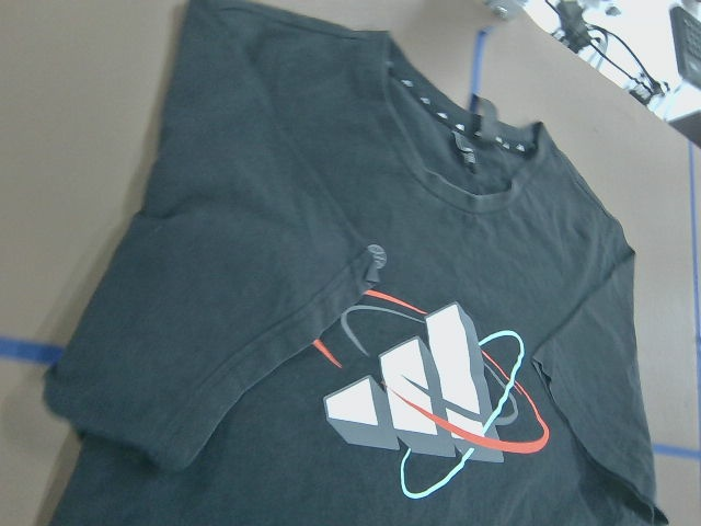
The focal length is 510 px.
The spot at (x=279, y=406) lies at roughly 31.2 centimetres from the camera.
The range from the camera to the spot at (x=665, y=195) is 62.6 centimetres.
The spot at (x=162, y=251) has a depth from the camera of 28.3 centimetres.
The straight-line distance between the spot at (x=665, y=195) and the spot at (x=572, y=102) is 19.4 centimetres.
The spot at (x=209, y=484) and the spot at (x=279, y=406) are 5.8 centimetres apart.
